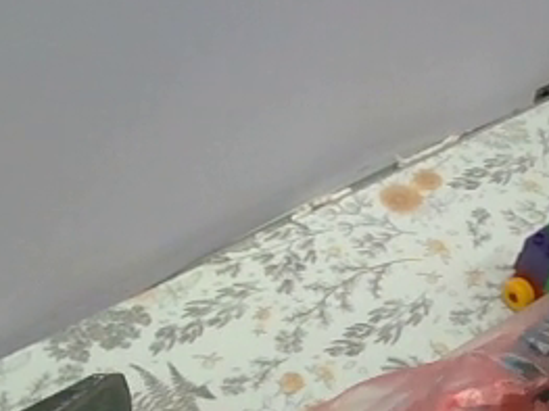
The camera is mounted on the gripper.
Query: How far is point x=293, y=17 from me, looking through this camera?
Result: It's roughly 64.1 centimeters from the lens.
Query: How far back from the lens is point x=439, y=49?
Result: Depth: 77.1 centimeters.
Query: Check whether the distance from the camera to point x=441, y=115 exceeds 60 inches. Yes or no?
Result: no
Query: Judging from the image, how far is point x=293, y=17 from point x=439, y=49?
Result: 19.0 centimeters
